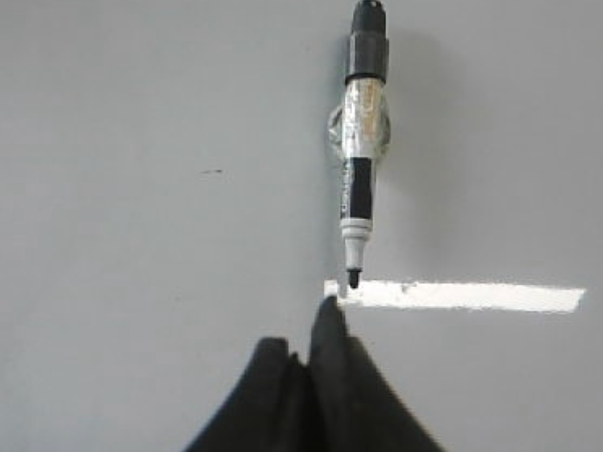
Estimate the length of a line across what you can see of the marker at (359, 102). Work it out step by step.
True span: about 13.2 cm
Edge pixels: (359, 2), (359, 285)
Apparent span = 285 - 2 = 283 px
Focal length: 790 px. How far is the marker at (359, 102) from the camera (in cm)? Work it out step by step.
Depth = focal length * true span / apparent span = 790 * 13.2 / 283 = 36.8 cm
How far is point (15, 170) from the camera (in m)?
0.37
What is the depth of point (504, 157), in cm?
38.4
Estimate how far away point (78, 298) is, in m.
0.36
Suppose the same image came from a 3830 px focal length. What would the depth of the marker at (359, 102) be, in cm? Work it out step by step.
Depth = focal length * true span / apparent span = 3830 * 13.2 / 283 = 178.6 cm
